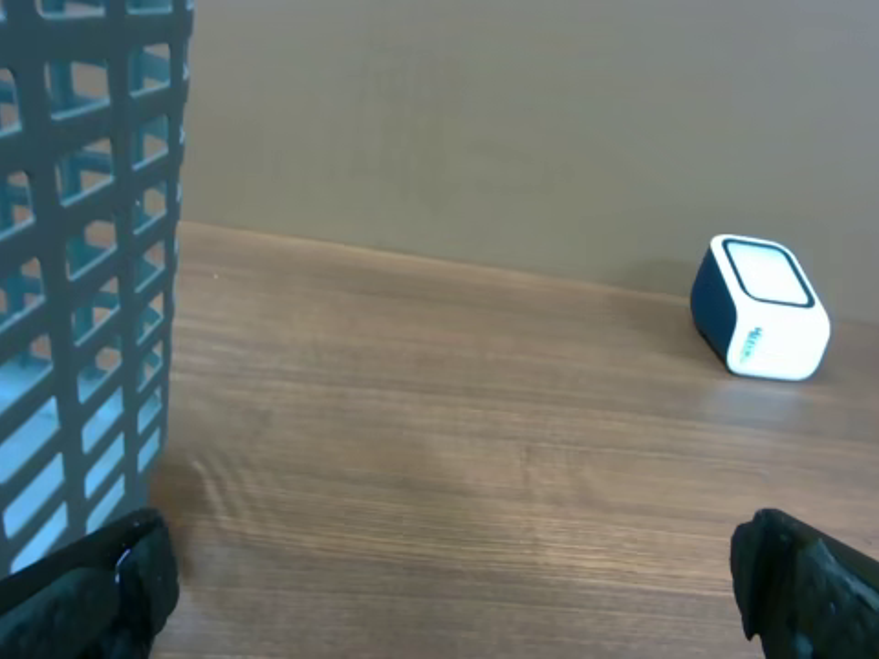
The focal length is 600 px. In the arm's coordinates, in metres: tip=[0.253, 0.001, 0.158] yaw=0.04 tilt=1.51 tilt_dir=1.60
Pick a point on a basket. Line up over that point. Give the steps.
Basket: pixel (32, 88)
Spot straight below the gripper: below the image
Gap right in the image ≈ -0.103 m
Gap up in the image ≈ 0.073 m
Image right, in the arm's axes = (cos(yaw), sin(yaw)) = (cos(0.04), sin(0.04)) = (0.999, 0.040)
Image up, in the arm's axes = (-sin(yaw), cos(yaw)) = (-0.040, 0.999)
Move = gap right × image right + gap up × image up = -0.103 × (0.999, 0.040) + 0.073 × (-0.040, 0.999) = (-0.106, 0.069) m
New position = tip + move = (0.253, 0.001) + (-0.106, 0.069) = (0.147, 0.070) m
Length of the move = √((-0.106)² + 0.069²) = 0.126 m
Lined up already (within 0.02 m)? 0.126 ≥ 0.02, so no
